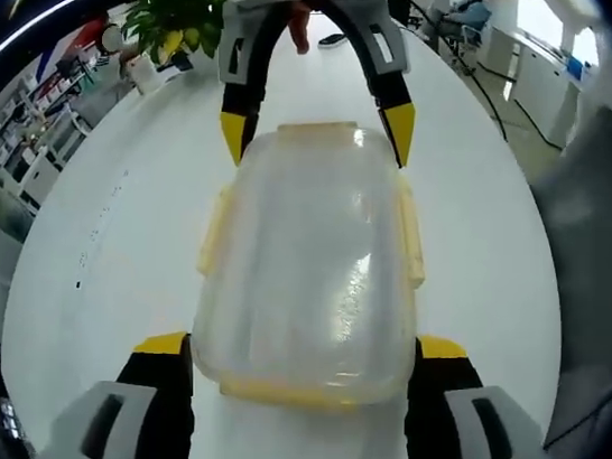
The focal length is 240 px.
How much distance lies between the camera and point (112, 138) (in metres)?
0.441

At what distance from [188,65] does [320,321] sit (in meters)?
0.789

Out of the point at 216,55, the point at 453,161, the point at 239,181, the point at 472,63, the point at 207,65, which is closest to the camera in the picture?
the point at 239,181

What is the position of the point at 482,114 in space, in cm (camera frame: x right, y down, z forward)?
(28.1, -18.1, 26.4)

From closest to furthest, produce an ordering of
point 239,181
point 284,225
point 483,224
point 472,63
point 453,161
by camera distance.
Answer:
1. point 284,225
2. point 239,181
3. point 483,224
4. point 453,161
5. point 472,63

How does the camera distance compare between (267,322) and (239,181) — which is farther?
(239,181)

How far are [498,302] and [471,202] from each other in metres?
0.103

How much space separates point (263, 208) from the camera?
142 mm

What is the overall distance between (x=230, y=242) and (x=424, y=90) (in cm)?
38.3

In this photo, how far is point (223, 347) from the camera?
3.87 inches

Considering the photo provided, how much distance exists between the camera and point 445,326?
14.6 cm

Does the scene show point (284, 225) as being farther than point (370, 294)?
Yes

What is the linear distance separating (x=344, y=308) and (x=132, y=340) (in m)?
0.215

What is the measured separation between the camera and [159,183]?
280 millimetres

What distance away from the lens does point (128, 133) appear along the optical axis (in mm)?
417

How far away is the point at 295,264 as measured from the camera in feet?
0.397

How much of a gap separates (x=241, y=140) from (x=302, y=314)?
125 millimetres

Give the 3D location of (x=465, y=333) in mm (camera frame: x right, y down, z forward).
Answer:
(123, 80, 139)

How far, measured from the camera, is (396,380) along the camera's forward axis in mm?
77

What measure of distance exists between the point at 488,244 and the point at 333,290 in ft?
0.543

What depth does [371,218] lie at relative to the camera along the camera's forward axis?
126 mm

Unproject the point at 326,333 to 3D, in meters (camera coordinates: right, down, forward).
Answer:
(0.009, 0.046, 0.099)

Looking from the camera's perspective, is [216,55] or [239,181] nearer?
[239,181]
